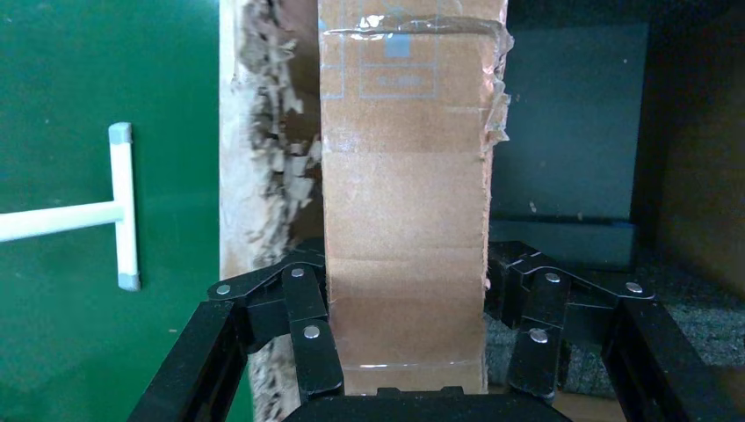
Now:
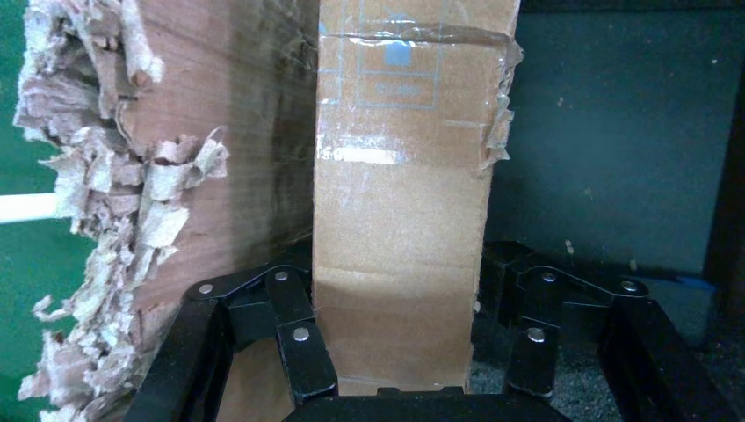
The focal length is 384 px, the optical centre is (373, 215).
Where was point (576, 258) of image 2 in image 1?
[539, 215]
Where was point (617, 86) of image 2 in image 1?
[558, 83]
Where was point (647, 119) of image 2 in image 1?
[581, 106]
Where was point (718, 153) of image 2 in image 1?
[633, 129]
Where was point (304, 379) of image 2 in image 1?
on the gripper
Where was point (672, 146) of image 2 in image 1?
[601, 125]
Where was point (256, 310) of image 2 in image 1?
on the gripper
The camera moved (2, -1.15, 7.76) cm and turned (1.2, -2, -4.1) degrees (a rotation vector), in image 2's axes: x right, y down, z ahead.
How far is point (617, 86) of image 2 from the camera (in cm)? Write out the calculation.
In image 1: (558, 83)
Lens distortion: small
With the camera's turn undone = (558, 83) rotated by (-1.2, 2, 4.1) degrees = (582, 104)
Disparity in x = 582 - 617 = -35 px
Pixels from centre = 582 - 373 = 209 px
Depth = (focal length * move right - pixels from centre * move ahead) / disparity = (384 * 2 - 209 * 7.76) / (-35) = (768 - 1621.84) / (-35) = -853.84 / (-35) = 24.4 cm
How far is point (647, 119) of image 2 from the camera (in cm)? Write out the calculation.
In image 1: (581, 106)
Lens distortion: small
With the camera's turn undone = (581, 106) rotated by (-1.2, 2, 4.1) degrees = (605, 128)
Disparity in x = 605 - 647 = -42 px
Pixels from centre = 605 - 373 = 232 px
Depth = (focal length * move right - pixels from centre * move ahead) / disparity = (384 * 2 - 232 * 7.76) / (-42) = (768 - 1800.32) / (-42) = -1032.32 / (-42) = 24.6 cm
